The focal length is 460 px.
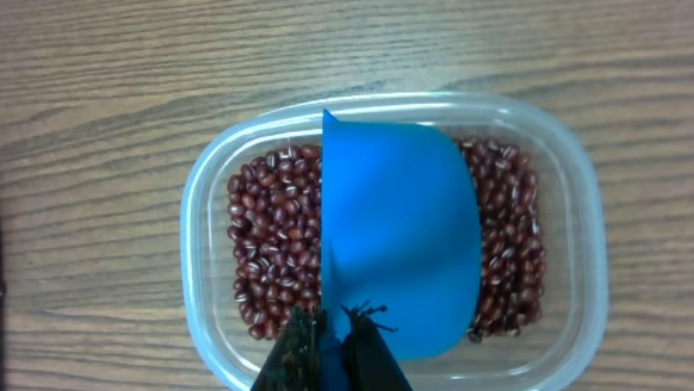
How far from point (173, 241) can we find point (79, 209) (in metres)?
0.061

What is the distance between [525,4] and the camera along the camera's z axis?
22.9 centimetres

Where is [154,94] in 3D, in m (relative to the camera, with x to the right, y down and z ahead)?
(-0.109, -0.057, 0.254)

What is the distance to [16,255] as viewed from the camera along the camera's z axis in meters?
0.269

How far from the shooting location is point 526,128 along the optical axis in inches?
6.59

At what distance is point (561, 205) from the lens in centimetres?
17.6

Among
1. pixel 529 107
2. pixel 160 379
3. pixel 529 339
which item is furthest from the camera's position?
pixel 160 379

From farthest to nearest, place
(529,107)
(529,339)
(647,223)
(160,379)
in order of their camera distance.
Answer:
1. (160,379)
2. (647,223)
3. (529,339)
4. (529,107)

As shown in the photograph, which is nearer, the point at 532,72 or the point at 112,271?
the point at 532,72

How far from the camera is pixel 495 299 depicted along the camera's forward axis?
199mm

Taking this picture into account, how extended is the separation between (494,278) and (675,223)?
4.10 inches

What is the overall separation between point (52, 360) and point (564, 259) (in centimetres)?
28.1

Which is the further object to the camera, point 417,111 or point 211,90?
point 211,90

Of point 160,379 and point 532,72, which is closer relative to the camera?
point 532,72

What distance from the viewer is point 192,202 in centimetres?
17.8

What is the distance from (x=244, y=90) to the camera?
248mm

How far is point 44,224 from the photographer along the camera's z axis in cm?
26.6

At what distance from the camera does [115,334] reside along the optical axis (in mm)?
262

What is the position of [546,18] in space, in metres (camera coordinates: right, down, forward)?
(0.102, -0.091, 0.228)

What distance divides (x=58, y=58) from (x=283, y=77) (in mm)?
137

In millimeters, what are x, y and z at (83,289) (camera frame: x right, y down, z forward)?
(-153, 54, 264)

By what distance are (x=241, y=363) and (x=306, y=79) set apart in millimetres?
144

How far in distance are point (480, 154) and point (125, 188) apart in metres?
0.195
